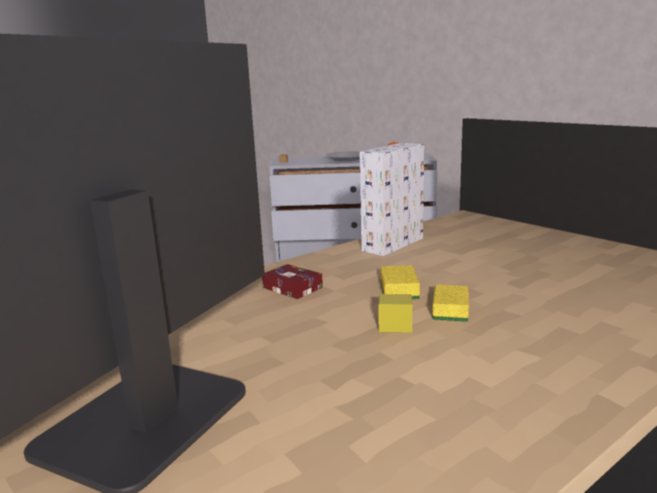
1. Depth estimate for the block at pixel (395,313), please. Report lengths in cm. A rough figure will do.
Roughly 85 cm.
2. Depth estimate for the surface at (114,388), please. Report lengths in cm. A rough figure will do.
Roughly 72 cm.
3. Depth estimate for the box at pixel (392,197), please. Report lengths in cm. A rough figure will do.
Roughly 121 cm.
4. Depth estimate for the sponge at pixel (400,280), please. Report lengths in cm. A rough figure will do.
Roughly 99 cm.
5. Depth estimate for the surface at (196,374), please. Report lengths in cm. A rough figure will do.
Roughly 75 cm.
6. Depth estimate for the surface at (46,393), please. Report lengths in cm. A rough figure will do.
Roughly 54 cm.
